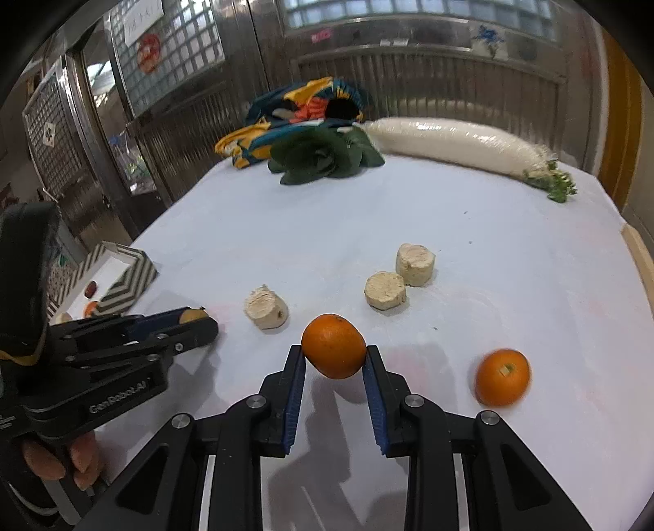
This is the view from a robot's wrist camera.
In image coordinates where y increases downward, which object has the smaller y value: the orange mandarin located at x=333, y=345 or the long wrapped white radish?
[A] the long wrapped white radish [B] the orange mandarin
[A] the long wrapped white radish
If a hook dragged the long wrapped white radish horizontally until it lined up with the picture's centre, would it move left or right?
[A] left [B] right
[A] left
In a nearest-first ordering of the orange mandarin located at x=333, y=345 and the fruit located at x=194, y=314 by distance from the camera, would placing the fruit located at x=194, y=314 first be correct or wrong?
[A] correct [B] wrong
[B] wrong
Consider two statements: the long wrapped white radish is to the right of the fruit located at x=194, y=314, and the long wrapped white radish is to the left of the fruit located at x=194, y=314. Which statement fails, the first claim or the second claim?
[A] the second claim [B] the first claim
[A] the second claim
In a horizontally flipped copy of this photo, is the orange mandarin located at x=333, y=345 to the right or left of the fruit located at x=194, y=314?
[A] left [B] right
[A] left
